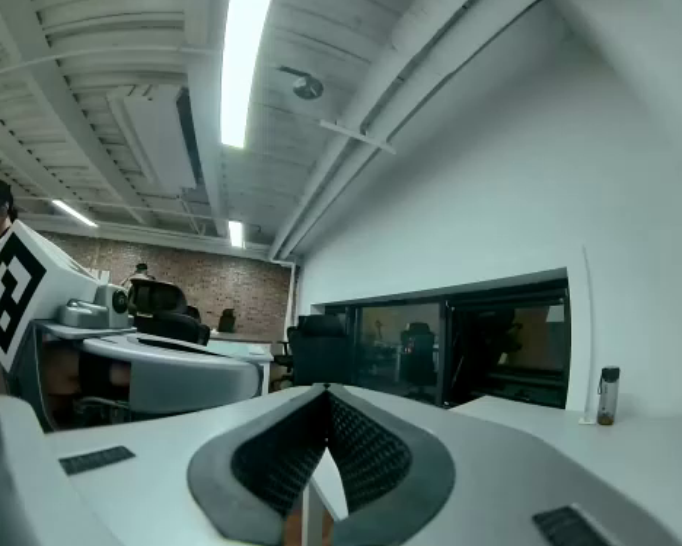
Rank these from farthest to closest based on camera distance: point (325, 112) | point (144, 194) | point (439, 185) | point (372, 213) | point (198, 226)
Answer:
point (198, 226) → point (144, 194) → point (372, 213) → point (325, 112) → point (439, 185)

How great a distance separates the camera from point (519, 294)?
1.140m

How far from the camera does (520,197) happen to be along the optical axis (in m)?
0.960

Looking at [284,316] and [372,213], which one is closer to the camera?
[372,213]

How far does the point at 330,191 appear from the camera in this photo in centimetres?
221.3

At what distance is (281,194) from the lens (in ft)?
10.399

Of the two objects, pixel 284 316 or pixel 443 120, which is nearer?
pixel 443 120

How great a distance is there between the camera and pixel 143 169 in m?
1.949

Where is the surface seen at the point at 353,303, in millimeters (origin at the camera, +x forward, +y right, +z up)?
(2866, 164, -401)

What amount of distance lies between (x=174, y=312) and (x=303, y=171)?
235.3 centimetres

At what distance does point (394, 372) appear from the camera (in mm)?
2251

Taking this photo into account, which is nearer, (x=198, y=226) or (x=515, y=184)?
(x=515, y=184)

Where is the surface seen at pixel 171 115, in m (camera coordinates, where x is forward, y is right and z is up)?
(1.339, -1.409, 1.357)

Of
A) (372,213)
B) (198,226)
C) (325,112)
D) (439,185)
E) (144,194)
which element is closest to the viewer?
(439,185)

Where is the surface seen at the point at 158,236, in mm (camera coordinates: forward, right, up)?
(3726, -3792, 794)

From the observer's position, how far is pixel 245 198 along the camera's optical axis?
10.709 feet

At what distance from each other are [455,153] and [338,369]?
1.845 m

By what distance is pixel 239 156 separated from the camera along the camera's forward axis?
7.723 ft

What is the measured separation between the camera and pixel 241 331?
4260mm

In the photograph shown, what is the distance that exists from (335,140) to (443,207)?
915 millimetres

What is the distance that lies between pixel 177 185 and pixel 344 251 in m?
2.414

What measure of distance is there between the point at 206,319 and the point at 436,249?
14.458ft

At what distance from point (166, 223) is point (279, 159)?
325.9 centimetres
